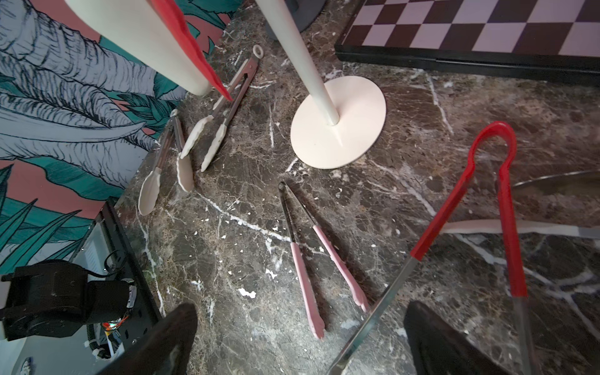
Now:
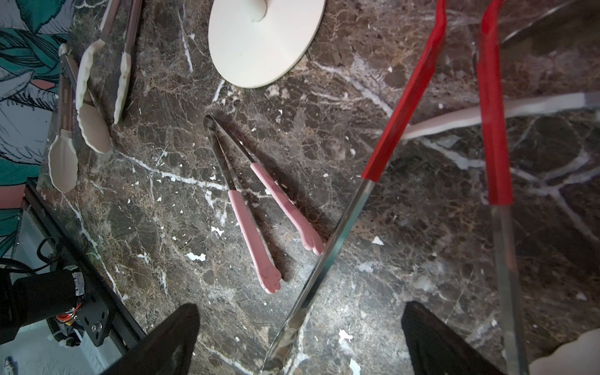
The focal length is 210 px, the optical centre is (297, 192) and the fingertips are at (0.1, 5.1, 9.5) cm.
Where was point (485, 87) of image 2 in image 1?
[503, 212]
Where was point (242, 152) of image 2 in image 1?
[305, 214]
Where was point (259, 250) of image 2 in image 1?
[310, 298]
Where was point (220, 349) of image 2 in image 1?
out of view
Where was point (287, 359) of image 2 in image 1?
out of view
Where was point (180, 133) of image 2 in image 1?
[253, 189]
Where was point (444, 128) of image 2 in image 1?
[474, 231]
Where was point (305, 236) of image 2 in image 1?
[356, 294]
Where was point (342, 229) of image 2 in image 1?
[388, 295]
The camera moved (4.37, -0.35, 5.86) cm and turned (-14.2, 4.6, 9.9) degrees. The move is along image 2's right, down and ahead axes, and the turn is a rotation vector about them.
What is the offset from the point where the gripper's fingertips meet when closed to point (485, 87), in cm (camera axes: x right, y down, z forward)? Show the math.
Same point in image 1: (503, 212)
Lens distortion: small, but non-square pixels can throw off triangulation
Depth by eye ≈ 9.9 cm
Right of the camera ≈ 8.9 cm
Down from the camera ≈ -4.7 cm
Offset = (right, down, depth) - fingertips = (8.9, -4.7, 9.9) - (0.1, 5.1, 9.5) = (8.8, -9.8, 0.4) cm
Between the fingers? no
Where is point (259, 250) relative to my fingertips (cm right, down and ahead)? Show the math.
Same point in image 1: (310, 298)
Lens distortion: small
Corrected for the turn = (310, 298) rotated by (14.2, -4.6, -9.9) degrees = (305, 237)
Parallax in x = 305 - 259 = 46 px
Pixels from centre = 305 - 297 = 8 px
Depth = (focal length * move right - pixels from centre * move ahead) / parallax = (210 * 4.37 - 8 * 5.86) / 46 = (917.7 - 46.88) / 46 = 870.82 / 46 = 18.9 cm
Right of the camera ≈ -3.4 cm
Down from the camera ≈ 4.9 cm
Offset = (right, down, depth) - fingertips = (-3.4, 4.9, 18.9) - (0.1, 5.1, 9.5) = (-3.5, -0.2, 9.4) cm
Between the fingers? no
